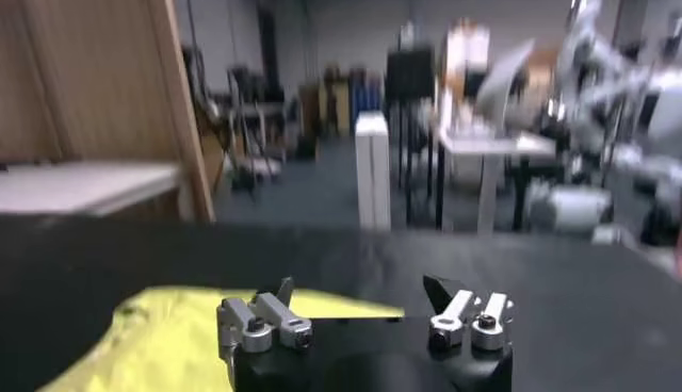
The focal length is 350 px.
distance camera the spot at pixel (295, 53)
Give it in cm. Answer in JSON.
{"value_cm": 487.8}
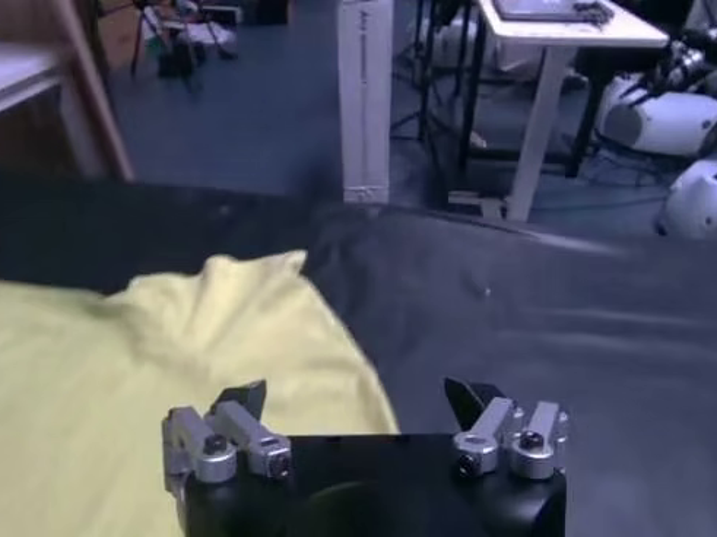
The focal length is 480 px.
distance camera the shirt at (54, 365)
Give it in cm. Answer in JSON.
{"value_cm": 34.9}
